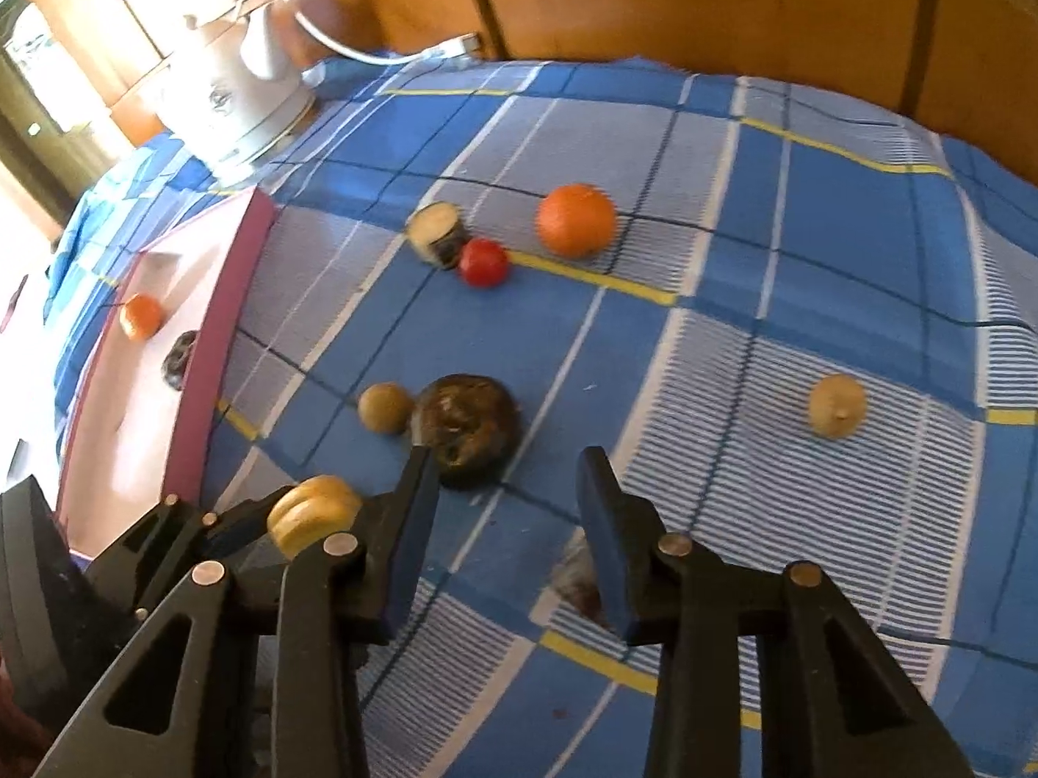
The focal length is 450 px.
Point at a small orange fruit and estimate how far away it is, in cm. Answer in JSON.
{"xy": [574, 217], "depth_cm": 20.2}
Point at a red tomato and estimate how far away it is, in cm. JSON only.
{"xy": [485, 260], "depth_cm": 21.9}
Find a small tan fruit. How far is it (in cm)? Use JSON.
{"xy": [836, 400], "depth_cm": 13.7}
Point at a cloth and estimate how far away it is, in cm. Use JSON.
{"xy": [799, 233], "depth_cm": 19.6}
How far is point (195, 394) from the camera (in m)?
0.217
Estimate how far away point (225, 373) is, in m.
0.250
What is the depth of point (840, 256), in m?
0.182
